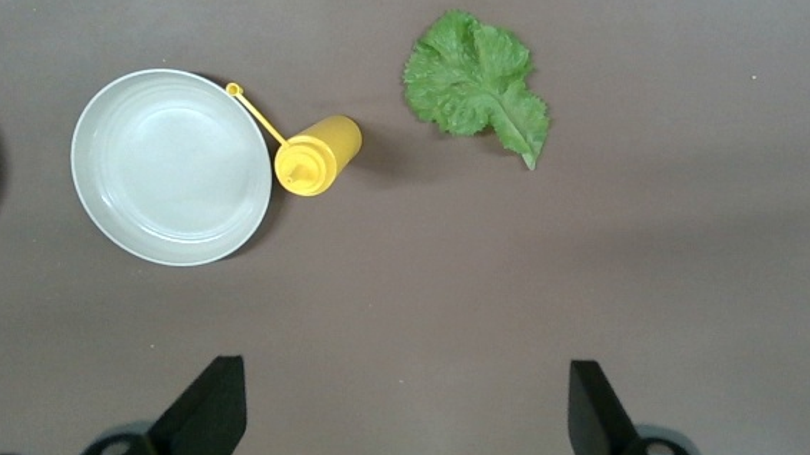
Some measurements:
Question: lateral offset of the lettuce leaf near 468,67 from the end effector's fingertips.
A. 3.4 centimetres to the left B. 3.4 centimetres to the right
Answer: B.

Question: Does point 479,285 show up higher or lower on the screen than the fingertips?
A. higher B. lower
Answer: A.

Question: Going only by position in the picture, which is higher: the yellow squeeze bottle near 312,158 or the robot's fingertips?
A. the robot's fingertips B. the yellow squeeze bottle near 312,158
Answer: B.

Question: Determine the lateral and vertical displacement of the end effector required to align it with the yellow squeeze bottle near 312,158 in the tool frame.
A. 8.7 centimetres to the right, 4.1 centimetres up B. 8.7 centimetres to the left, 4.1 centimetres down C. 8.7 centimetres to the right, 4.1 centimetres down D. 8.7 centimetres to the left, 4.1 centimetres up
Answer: D.

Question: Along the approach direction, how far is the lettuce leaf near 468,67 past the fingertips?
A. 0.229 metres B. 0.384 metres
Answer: B.

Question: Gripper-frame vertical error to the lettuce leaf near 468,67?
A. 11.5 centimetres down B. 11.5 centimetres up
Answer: B.

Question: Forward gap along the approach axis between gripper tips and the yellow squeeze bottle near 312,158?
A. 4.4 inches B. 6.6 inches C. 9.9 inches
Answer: C.

